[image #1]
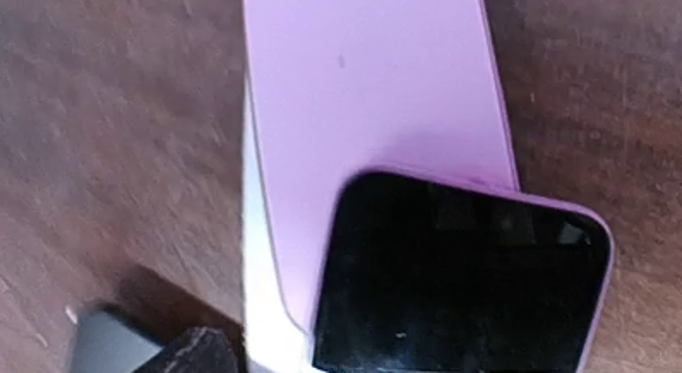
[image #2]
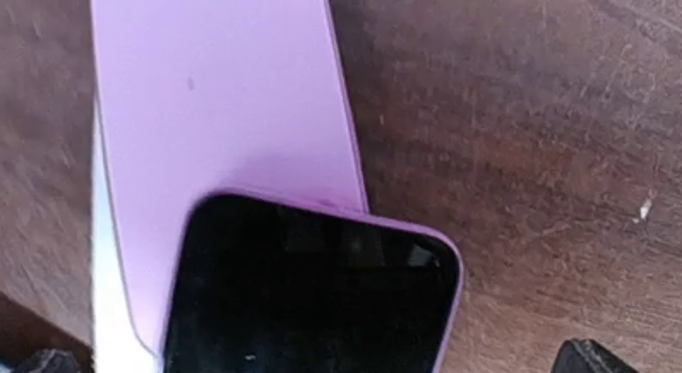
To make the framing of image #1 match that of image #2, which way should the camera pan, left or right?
right
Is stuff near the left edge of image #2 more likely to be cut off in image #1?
no
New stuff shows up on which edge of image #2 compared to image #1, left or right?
right
